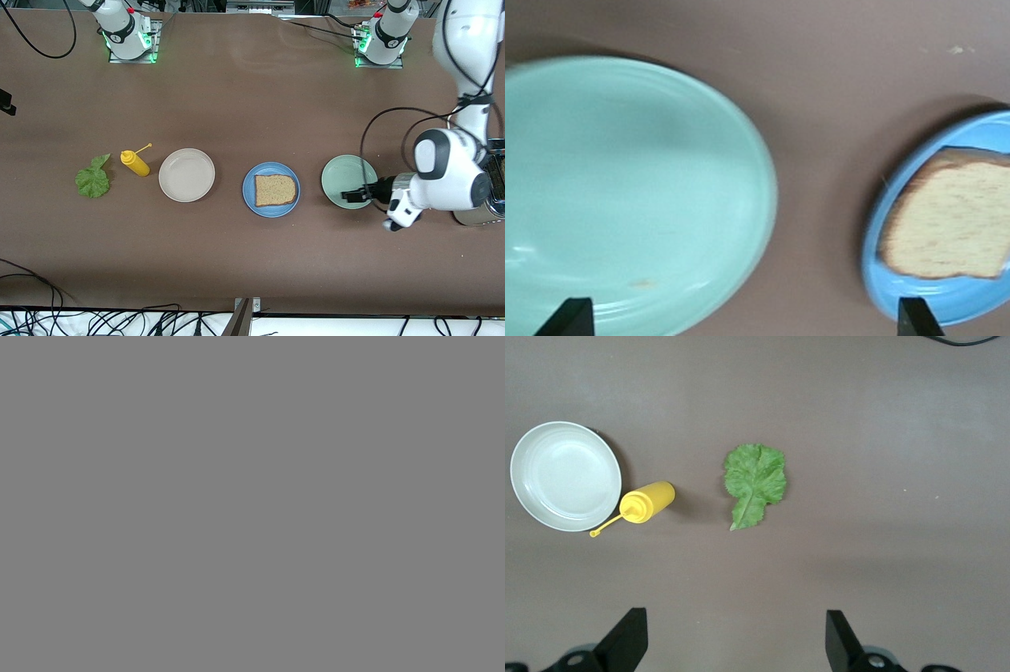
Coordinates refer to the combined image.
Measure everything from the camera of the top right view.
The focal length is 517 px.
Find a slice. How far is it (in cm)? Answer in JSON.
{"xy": [965, 214], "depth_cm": 38.0}
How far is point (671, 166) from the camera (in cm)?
30.3
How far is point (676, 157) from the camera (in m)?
0.301
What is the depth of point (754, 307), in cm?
38.7
